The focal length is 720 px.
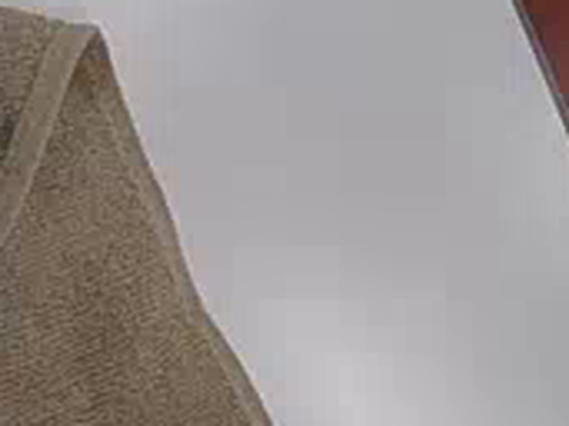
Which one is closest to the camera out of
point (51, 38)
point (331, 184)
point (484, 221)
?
point (51, 38)

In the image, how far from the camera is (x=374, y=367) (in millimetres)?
308

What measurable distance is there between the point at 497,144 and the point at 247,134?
0.159m

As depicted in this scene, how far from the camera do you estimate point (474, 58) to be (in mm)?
387

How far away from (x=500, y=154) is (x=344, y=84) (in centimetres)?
10.8

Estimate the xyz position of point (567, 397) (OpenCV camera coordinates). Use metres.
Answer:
(0.147, 0.097, 0.384)

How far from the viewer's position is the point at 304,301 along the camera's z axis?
0.958ft

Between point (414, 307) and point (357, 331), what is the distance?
3.7 centimetres

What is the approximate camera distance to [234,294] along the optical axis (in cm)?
27.3

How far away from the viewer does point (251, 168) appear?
0.289 metres

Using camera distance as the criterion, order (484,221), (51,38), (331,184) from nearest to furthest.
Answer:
1. (51,38)
2. (331,184)
3. (484,221)

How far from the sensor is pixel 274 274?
0.286 metres

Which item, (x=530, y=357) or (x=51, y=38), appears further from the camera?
(x=530, y=357)

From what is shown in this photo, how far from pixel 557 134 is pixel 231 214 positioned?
22.9 centimetres

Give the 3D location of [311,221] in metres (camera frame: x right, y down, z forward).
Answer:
(0.011, 0.003, 0.303)

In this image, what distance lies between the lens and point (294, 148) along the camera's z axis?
0.305 metres

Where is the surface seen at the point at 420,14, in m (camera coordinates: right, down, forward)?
(0.068, -0.100, 0.369)

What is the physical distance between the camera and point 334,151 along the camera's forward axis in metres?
0.318

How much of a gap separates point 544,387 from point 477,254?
0.079 metres

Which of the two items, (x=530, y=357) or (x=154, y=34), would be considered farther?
(x=530, y=357)

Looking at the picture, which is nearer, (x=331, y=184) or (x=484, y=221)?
(x=331, y=184)

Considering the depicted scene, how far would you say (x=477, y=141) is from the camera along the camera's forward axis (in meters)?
0.377

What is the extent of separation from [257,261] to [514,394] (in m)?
0.160
